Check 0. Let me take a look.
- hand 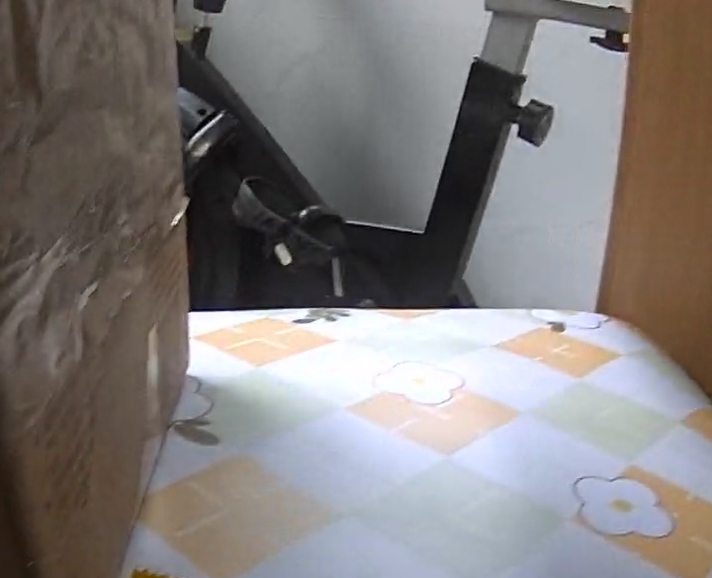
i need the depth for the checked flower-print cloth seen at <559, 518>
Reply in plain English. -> It's about 0.258 meters away.
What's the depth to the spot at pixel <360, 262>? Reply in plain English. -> I'd say 1.018 meters.
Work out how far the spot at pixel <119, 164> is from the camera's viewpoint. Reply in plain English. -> Approximately 0.199 meters.
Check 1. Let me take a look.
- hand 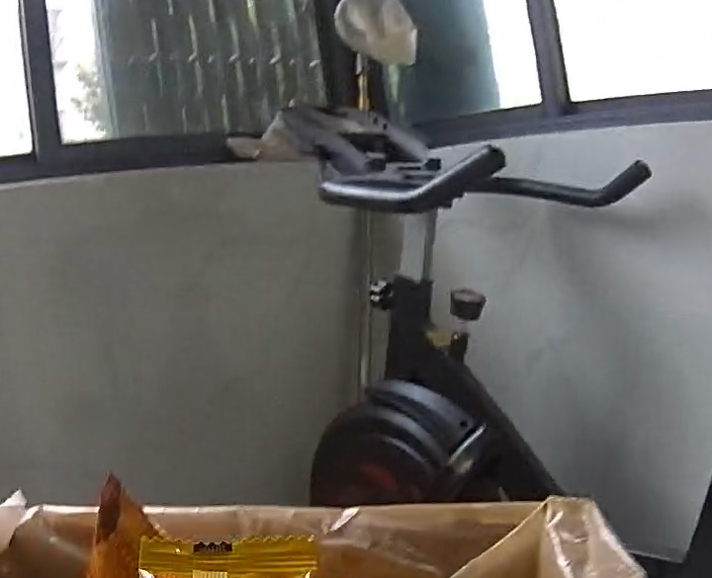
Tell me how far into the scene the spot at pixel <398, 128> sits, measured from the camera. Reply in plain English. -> Around 1.295 meters.
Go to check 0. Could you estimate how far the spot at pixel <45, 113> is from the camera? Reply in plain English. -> Close to 0.141 meters.
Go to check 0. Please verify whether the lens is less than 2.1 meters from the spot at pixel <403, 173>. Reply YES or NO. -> YES
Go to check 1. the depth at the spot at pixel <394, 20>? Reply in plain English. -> Maybe 1.586 meters.
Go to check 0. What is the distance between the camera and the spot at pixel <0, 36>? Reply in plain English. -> Approximately 0.116 meters.
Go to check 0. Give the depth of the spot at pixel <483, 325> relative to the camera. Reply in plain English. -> Depth: 0.431 meters.
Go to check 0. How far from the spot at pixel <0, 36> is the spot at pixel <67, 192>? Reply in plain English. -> Estimated: 0.048 meters.
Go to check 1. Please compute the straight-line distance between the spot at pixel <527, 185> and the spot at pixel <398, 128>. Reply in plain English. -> About 0.243 meters, straight-line.
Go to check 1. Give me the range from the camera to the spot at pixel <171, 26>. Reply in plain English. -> The spot at pixel <171, 26> sits about 1.551 meters away.
